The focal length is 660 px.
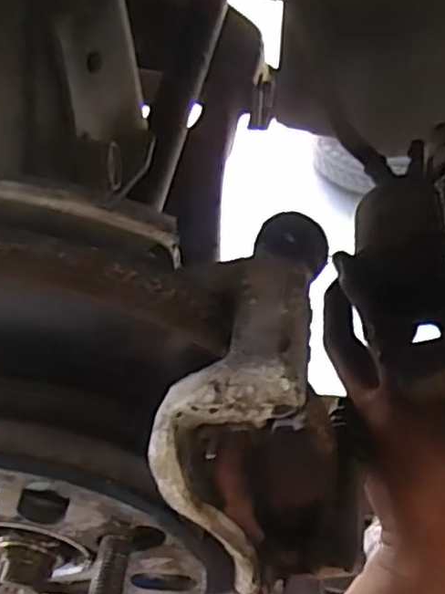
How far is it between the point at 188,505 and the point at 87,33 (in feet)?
0.61

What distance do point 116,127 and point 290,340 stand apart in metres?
0.15

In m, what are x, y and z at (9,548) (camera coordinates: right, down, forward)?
(-0.085, 0.101, 0.257)

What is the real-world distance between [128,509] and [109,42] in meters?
0.19

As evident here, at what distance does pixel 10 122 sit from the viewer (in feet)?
0.83

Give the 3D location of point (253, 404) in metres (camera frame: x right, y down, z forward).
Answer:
(0.010, 0.033, 0.199)

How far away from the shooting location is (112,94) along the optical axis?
30.1 centimetres

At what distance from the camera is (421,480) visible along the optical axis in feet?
1.00

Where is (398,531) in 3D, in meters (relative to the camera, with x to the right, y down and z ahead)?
(0.087, 0.117, 0.310)

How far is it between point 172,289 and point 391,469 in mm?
166

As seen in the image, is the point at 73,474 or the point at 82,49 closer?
the point at 73,474

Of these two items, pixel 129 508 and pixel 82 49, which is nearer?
pixel 129 508

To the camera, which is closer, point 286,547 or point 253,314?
point 253,314

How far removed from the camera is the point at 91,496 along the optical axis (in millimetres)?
218

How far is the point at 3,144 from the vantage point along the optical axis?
0.26 metres

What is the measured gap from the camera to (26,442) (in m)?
0.22

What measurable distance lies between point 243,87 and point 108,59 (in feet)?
0.86

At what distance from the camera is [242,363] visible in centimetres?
19.9

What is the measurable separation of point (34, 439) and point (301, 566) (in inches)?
5.44

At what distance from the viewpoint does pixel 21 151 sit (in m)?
0.26

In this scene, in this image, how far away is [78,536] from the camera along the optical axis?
0.769 feet
